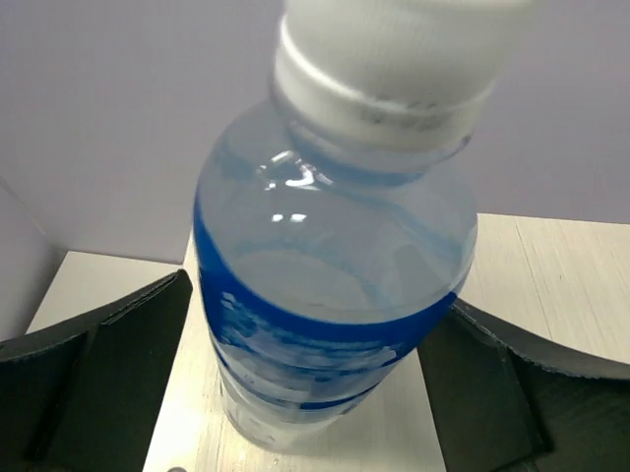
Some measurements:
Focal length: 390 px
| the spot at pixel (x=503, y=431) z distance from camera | 3.0 inches |
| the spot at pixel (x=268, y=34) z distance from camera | 11.9 inches |
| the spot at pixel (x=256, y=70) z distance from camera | 12.9 inches |
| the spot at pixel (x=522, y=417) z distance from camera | 2.7 inches |
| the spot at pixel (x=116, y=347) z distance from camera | 3.8 inches |
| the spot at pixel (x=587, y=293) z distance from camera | 10.3 inches |
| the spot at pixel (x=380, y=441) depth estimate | 8.0 inches |
